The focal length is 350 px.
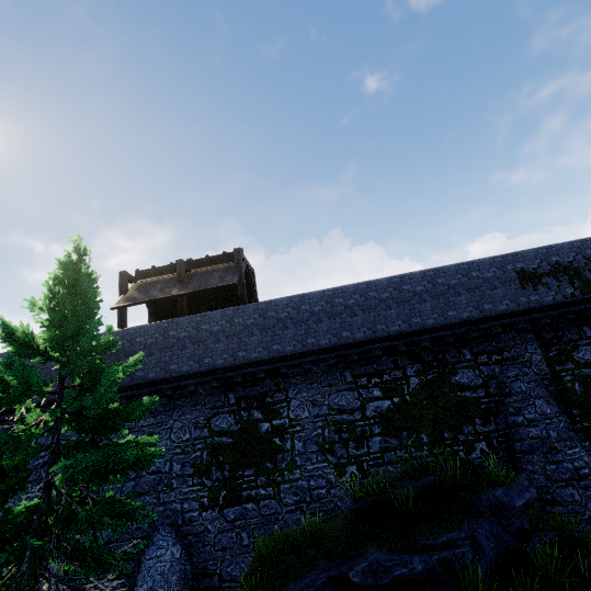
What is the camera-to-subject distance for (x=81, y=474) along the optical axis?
23.8 ft

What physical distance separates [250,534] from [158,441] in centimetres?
686

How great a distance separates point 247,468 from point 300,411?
2989mm

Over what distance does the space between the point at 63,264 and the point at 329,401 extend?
10507 millimetres

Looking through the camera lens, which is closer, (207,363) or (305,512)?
(305,512)

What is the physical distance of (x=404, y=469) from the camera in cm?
1081

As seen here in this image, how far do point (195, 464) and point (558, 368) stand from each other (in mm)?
15035

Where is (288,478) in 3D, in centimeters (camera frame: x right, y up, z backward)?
(-23, -709, -1400)

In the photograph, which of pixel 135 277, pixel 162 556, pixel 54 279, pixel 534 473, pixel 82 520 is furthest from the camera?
pixel 135 277

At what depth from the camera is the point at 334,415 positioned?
14452 mm

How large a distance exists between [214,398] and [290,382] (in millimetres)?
3247

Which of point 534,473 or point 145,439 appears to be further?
point 534,473

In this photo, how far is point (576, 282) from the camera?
1422 cm

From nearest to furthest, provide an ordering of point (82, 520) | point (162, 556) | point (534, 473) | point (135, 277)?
1. point (82, 520)
2. point (534, 473)
3. point (162, 556)
4. point (135, 277)

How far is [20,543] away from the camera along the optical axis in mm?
6727

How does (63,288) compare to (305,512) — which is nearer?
(63,288)

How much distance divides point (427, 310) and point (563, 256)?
6384 millimetres

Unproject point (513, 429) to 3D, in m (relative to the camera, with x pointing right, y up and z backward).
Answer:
(8.14, -4.98, -13.03)

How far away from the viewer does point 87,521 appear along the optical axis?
688cm

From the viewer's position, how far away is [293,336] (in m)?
15.1

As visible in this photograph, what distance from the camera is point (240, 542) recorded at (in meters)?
13.6

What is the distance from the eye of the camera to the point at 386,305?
15.0m

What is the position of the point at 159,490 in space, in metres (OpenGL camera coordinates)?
(-5.35, -7.71, -14.52)
